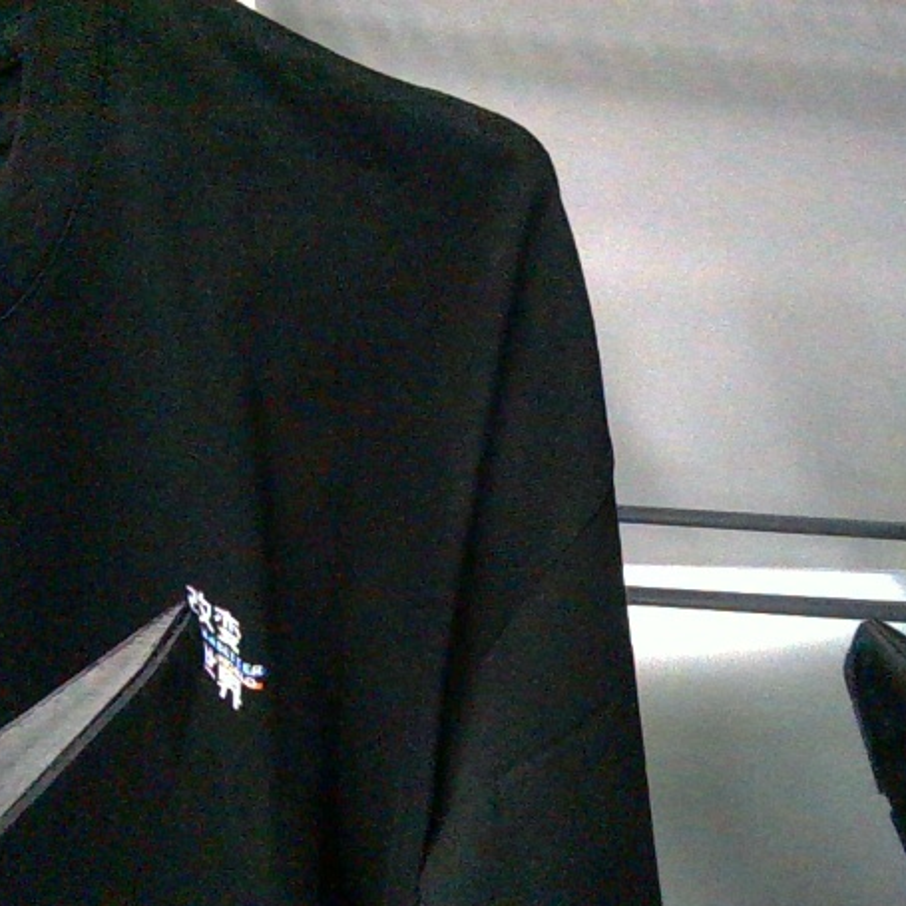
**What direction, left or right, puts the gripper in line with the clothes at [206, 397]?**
left

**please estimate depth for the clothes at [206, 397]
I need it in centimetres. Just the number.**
23.8

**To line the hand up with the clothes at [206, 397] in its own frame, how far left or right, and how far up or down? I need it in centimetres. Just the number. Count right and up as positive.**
-8.2, -2.8

